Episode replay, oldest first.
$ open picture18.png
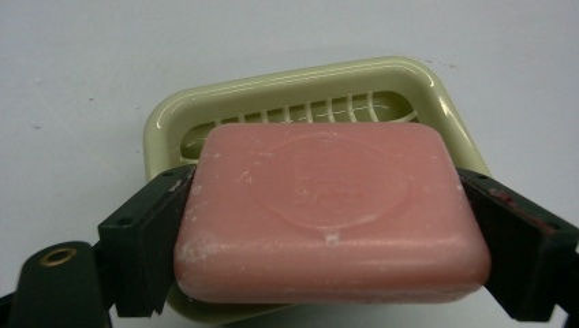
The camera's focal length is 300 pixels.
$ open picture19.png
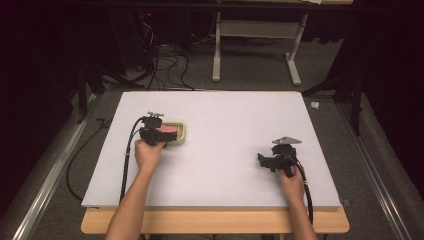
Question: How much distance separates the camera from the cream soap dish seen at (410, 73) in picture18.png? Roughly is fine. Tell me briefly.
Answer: It's 13 centimeters away.

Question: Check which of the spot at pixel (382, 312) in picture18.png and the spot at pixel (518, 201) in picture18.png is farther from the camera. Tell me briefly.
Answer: The farther one is the spot at pixel (382, 312) in picture18.png.

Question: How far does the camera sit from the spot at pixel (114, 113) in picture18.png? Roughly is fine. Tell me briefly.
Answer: Close to 14 centimeters.

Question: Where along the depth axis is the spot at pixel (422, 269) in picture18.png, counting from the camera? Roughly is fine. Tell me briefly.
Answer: It's 6 centimeters away.

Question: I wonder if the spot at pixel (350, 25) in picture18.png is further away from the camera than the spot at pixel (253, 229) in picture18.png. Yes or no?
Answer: Yes

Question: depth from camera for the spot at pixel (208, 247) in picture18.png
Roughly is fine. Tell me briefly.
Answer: It's roughly 7 centimeters from the lens.

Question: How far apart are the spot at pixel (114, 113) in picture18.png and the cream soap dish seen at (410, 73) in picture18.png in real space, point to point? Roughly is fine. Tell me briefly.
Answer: Around 14 centimeters.

